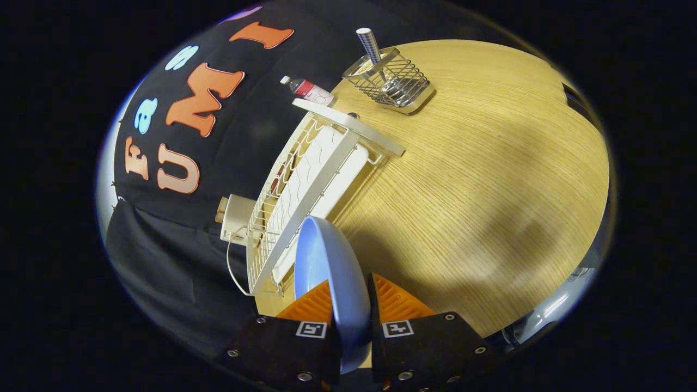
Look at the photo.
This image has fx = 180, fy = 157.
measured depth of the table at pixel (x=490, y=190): 5.0in
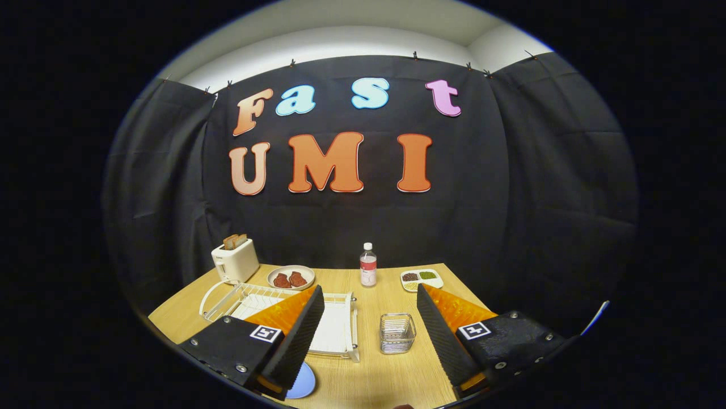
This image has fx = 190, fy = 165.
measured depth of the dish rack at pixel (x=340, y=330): 15.4in
